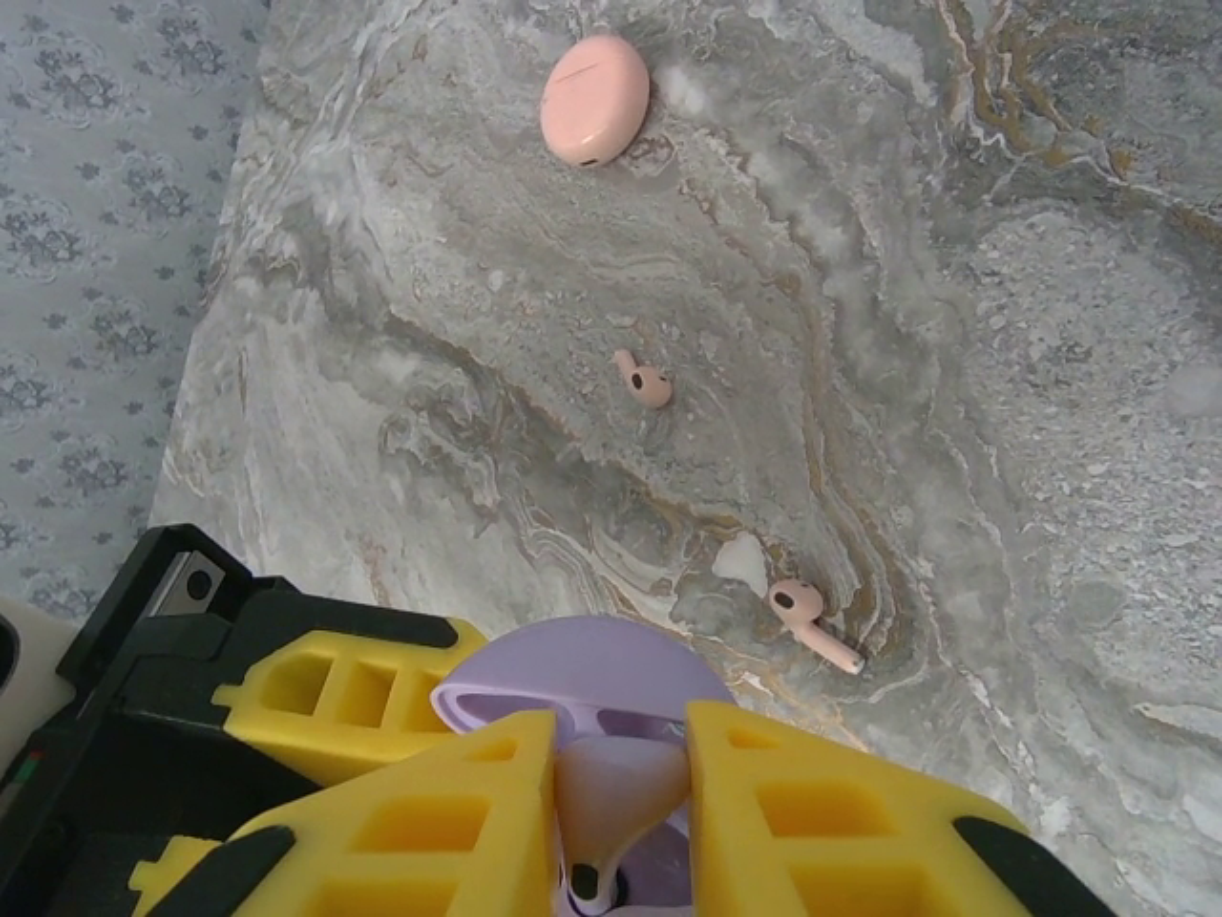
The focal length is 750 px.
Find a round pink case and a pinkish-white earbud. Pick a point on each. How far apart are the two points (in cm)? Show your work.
Round pink case: at (596, 94), depth ≈ 28.3 cm
Pinkish-white earbud: at (652, 386), depth ≈ 25.9 cm
Difference in the image plane ≈ 11.6 cm
Depth difference = 28.3 - 25.9 = 2.4 cm
Total distance = √(difference in the image plane² + depth difference²) = √(11.6² + 2.4²) = 11.8 cm
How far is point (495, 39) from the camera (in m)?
0.364
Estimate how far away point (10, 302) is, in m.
0.543
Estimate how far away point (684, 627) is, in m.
0.253
